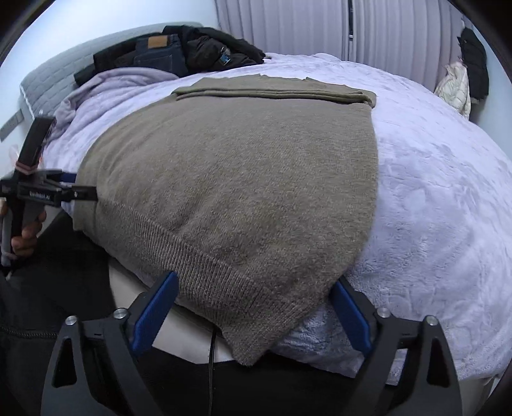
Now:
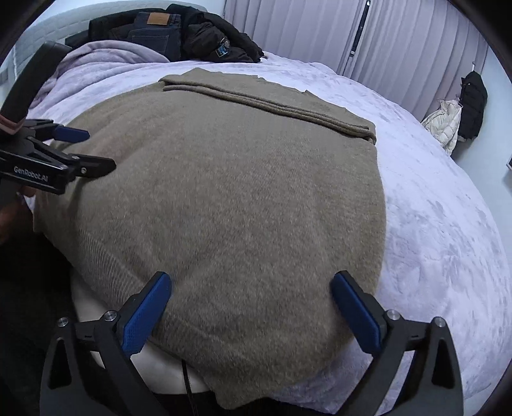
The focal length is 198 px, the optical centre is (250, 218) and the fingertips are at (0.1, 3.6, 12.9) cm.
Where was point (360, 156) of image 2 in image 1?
[353, 114]
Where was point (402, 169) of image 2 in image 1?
[402, 121]
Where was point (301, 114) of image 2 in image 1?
[298, 93]
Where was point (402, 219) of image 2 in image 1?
[398, 153]
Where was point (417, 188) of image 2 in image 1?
[418, 134]
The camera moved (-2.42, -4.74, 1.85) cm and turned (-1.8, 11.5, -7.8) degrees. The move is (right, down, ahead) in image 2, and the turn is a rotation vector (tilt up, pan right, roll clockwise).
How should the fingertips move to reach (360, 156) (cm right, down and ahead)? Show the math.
Same point in image 1: (353, 114)
Lens distortion: too large to triangulate
Estimated depth ~ 19.1 cm
Right of the camera ~ 12.4 cm
Down from the camera ~ -7.1 cm
Offset = (right, down, depth) - fingertips = (12.4, -7.1, 19.1) - (0.1, 3.6, 12.9) = (12.3, -10.7, 6.2) cm
Between the fingers? no
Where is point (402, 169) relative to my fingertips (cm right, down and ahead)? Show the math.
Same point in image 1: (402, 121)
Lens distortion: too large to triangulate
Estimated depth ~ 21.2 cm
Right of the camera ~ 21.5 cm
Down from the camera ~ -7.0 cm
Offset = (right, down, depth) - fingertips = (21.5, -7.0, 21.2) - (0.1, 3.6, 12.9) = (21.4, -10.6, 8.3) cm
Between the fingers? no
